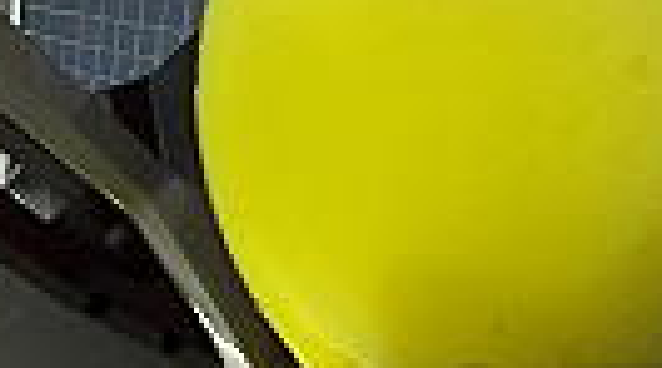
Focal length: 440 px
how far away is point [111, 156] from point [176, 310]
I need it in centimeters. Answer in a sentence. The 3D distance between point [176, 310] and point [111, 156] comes to 7.1 cm.
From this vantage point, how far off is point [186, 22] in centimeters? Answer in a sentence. From the lens, point [186, 22] is about 69.3 cm away.
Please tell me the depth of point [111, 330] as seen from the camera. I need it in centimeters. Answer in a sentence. Relative to the camera, point [111, 330] sits at a depth of 16.8 cm.
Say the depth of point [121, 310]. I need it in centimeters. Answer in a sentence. The distance between the lens and point [121, 310] is 17.1 cm.
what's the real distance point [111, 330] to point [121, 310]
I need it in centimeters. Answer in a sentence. The estimated distance from point [121, 310] to point [111, 330] is 0.8 cm.
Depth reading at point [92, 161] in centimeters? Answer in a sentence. From where the picture was taken, point [92, 161] is about 18.3 cm away.
